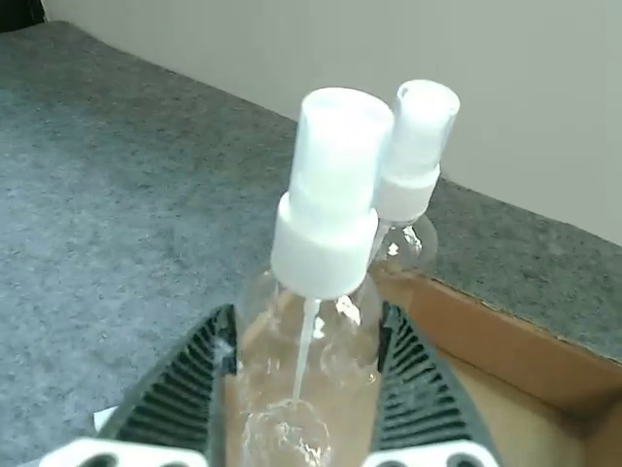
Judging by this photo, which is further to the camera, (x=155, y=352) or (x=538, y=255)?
(x=538, y=255)

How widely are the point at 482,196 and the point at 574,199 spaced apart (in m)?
0.062

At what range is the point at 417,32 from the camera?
0.312 metres

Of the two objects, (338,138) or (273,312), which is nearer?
(338,138)

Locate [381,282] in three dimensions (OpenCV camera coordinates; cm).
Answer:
(2.2, 1.8, 16.3)

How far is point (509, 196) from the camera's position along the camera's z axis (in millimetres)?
336

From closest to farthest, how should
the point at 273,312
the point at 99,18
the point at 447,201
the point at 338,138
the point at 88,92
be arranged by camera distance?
the point at 338,138 → the point at 273,312 → the point at 447,201 → the point at 88,92 → the point at 99,18

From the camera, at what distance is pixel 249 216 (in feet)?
0.986

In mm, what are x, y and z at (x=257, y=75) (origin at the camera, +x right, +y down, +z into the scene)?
(-61, -149, 412)

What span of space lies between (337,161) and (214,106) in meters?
0.363

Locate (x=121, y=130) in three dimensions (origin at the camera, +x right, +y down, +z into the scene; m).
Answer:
(-0.167, -0.086, 0.368)

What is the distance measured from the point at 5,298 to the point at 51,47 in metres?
0.370

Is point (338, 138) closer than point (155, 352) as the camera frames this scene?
Yes

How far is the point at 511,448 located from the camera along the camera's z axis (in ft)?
0.637

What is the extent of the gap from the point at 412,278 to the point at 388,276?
1.0 centimetres

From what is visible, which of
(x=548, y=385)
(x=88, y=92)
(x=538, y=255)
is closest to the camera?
(x=548, y=385)

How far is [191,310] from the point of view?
23.7 centimetres

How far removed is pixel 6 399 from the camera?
0.192m

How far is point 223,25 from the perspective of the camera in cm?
40.3

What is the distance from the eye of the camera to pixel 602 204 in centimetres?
30.4

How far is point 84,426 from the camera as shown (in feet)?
0.612

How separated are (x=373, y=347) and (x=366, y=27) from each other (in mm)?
283

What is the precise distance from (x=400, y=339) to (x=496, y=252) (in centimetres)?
21.1
